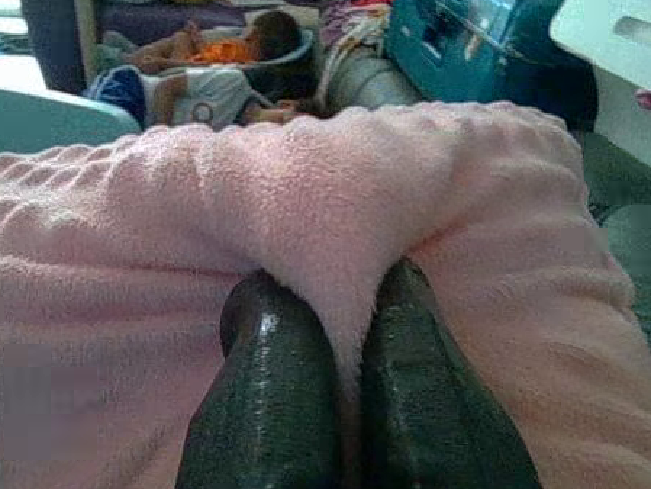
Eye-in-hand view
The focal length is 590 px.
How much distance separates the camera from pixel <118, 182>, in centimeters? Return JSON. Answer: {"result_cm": 11.2}
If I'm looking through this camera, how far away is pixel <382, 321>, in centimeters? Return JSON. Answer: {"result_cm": 7.1}
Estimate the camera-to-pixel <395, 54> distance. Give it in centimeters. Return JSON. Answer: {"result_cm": 130.4}
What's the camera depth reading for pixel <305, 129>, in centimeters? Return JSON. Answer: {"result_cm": 10.3}
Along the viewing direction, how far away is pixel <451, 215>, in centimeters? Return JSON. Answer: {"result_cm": 11.6}
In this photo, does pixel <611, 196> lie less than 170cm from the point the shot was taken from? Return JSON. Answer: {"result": true}
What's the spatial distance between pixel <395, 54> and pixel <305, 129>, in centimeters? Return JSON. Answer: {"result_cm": 127.4}
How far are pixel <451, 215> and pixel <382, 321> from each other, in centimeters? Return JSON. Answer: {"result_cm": 5.0}
